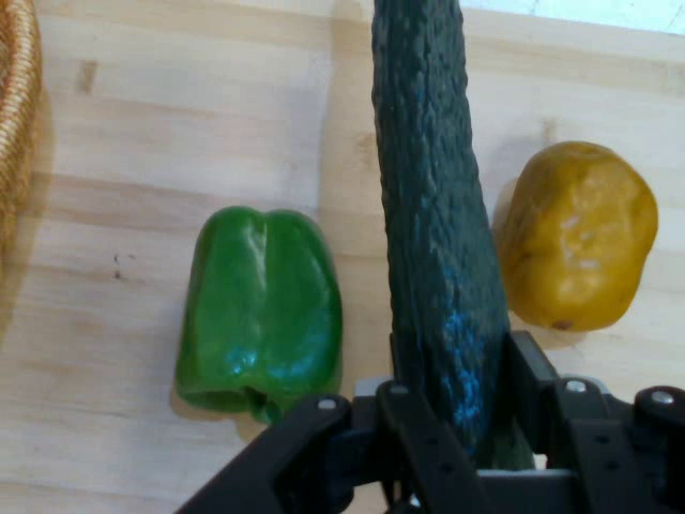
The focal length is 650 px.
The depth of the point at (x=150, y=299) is 30.3 centimeters.
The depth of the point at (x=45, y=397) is 28.3 centimeters.
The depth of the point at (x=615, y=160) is 29.0 centimeters.
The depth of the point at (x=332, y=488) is 13.4 centimeters.
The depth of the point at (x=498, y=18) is 37.8 centimeters.
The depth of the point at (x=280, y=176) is 33.1 centimeters.
